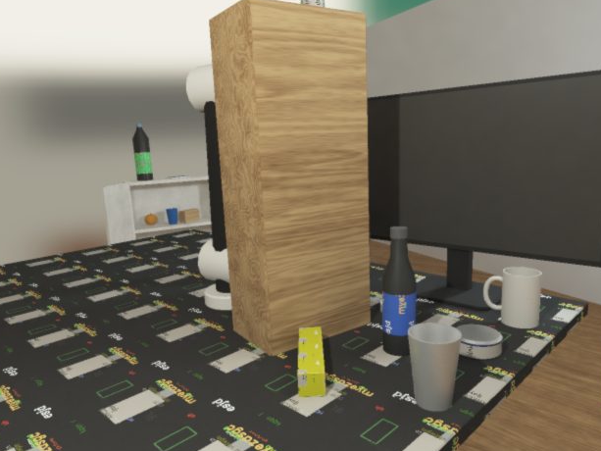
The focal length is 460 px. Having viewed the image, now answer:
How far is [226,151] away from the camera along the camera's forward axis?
87.8 cm

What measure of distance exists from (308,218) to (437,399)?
38.0 cm

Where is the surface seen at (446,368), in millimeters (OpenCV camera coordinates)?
(203, 198, 632)

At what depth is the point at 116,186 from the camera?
2.351 meters

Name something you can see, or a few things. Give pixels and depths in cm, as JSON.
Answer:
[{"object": "mug", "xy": [518, 296], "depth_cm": 91.0}, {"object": "bottle", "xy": [398, 295], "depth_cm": 80.3}, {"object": "cup", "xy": [433, 364], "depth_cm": 63.0}, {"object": "monitor", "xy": [497, 174], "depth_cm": 102.3}]

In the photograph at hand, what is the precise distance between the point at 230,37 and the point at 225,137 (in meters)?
0.175

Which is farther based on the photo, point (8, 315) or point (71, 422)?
point (8, 315)

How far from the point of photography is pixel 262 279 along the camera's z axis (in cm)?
83.0

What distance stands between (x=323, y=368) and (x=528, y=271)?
52.1cm

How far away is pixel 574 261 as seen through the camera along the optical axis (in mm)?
948

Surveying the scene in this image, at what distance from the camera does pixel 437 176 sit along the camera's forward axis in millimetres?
1119

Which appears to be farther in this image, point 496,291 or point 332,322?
point 496,291

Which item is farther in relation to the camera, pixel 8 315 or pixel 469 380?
pixel 8 315

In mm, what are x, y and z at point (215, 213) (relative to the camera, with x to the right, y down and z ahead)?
(-203, -29, 1088)

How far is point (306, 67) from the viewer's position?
0.811 m

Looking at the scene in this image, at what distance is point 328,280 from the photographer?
0.900m

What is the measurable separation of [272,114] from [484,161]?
531 millimetres

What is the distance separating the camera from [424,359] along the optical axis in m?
0.635
